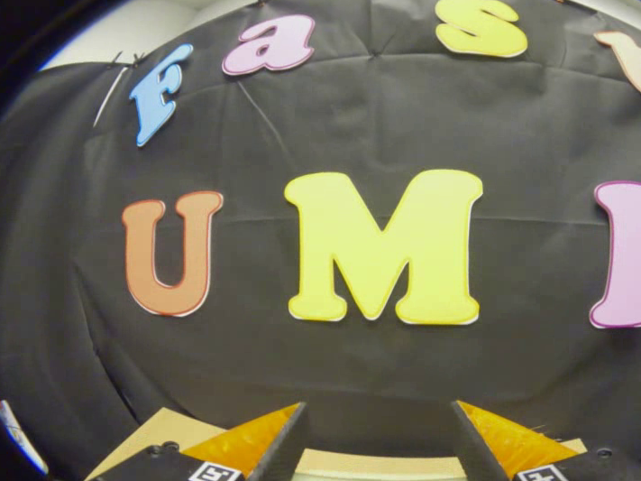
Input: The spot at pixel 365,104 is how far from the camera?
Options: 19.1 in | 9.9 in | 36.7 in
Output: 19.1 in
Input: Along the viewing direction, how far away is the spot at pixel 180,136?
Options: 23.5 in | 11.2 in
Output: 23.5 in
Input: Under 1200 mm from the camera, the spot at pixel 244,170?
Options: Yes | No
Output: Yes
